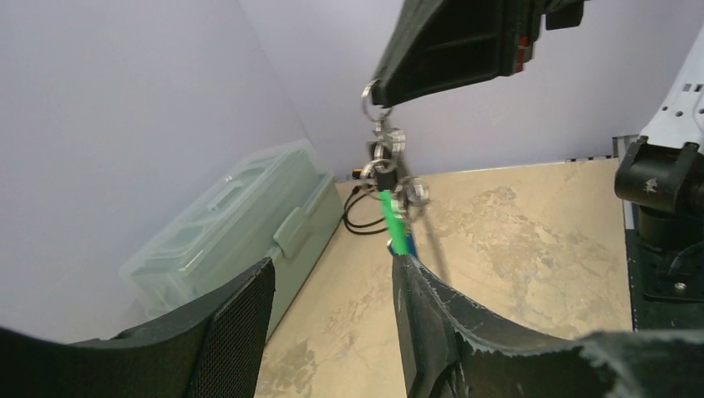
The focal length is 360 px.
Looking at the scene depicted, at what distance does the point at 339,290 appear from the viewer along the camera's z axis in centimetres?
65.4

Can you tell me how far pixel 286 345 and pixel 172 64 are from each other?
604mm

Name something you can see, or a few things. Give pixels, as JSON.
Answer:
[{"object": "green key", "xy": [396, 222]}]

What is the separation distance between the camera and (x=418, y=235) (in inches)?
27.35

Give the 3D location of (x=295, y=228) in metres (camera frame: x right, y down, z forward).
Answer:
(-0.115, 0.049, 0.669)

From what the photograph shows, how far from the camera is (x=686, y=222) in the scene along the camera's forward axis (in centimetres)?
40.4

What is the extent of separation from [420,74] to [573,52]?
59.1 centimetres

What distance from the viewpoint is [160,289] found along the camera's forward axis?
54.4cm

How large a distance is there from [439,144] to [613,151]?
0.354 m

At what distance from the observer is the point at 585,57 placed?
624mm

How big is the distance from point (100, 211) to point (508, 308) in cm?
68.3

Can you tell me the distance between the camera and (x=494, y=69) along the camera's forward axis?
211 millimetres

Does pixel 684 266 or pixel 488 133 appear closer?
pixel 684 266

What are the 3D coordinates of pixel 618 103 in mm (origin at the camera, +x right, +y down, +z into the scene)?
(477, -181, 645)

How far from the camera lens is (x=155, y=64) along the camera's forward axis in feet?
2.313

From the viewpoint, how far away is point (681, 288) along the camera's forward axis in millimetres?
411

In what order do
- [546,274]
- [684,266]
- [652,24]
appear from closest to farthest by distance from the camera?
[684,266] → [546,274] → [652,24]

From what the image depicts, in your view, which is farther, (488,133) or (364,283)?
(488,133)
